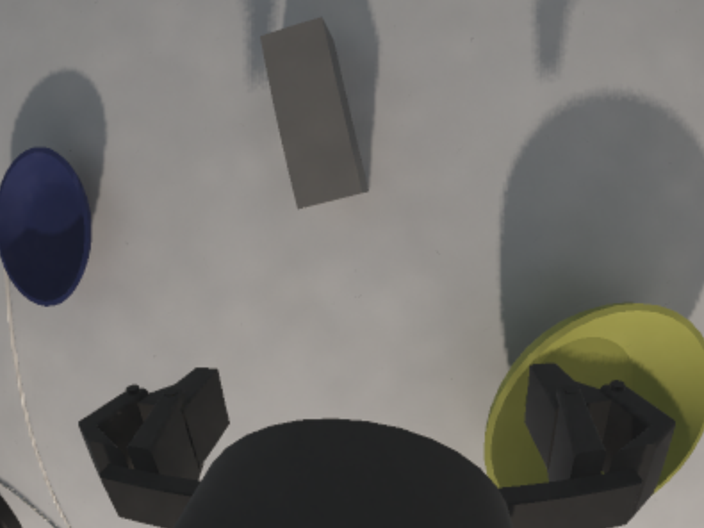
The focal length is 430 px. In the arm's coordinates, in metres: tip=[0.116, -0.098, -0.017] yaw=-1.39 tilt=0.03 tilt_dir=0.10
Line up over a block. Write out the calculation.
Block: pixel (312, 113)
Spot straight below the gripper: (380, 338)
Gap right in the picture ≈ -0.021 m
Gap up in the picture ≈ 0.097 m
Picture right, in the arm's axes = (cos(yaw), sin(yaw)) = (cos(-1.39), sin(-1.39)) = (0.180, -0.984)
Picture up, in the arm's axes = (-sin(yaw), cos(yaw)) = (0.984, 0.180)
Move = gap right · picture right + gap up · picture up = -0.021 · (0.180, -0.984) + 0.097 · (0.984, 0.180) = (0.092, 0.038) m
Target = tip + move = (0.116, -0.098) + (0.092, 0.038) = (0.208, -0.060) m
Distance to move = √(0.092² + 0.038²) = 0.100 m
Lined up already (within 0.02 m)? 0.100 ≥ 0.02, so no
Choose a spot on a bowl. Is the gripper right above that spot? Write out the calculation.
Bowl: pixel (596, 359)
Spot straight below the gripper: (380, 338)
Gap right in the picture ≈ 0.106 m
Gap up in the picture ≈ -0.014 m
Picture right, in the arm's axes = (cos(yaw), sin(yaw)) = (cos(-1.39), sin(-1.39)) = (0.180, -0.984)
Picture up, in the arm's axes = (-sin(yaw), cos(yaw)) = (0.984, 0.180)
Move = gap right · picture right + gap up · picture up = 0.106 · (0.180, -0.984) + (-0.014) · (0.984, 0.180) = (0.005, -0.107) m
Target = tip + move = (0.116, -0.098) + (0.005, -0.107) = (0.121, -0.205) m
Distance to move = √(0.005² + (-0.107)²) = 0.107 m
Lined up (within 0.02 m)? 0.107 ≥ 0.02, so no
